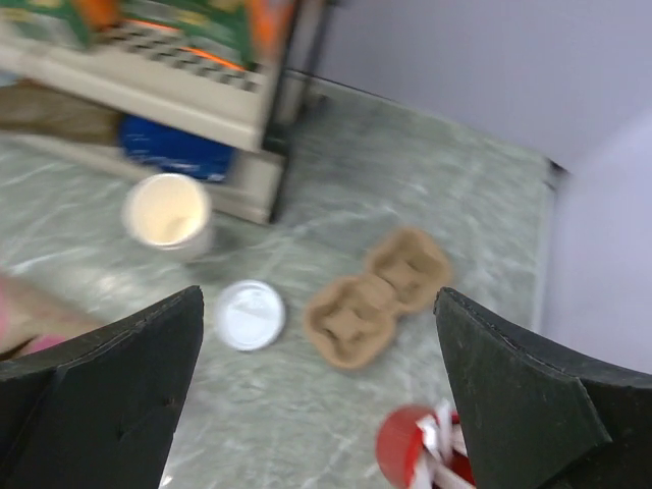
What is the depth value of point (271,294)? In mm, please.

approximately 553 mm

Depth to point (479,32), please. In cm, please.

approximately 52.8 cm

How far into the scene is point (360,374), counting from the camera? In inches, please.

approximately 21.4 in

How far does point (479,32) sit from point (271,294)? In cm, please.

approximately 45.0 cm

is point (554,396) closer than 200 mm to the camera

yes

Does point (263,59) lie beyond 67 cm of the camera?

no

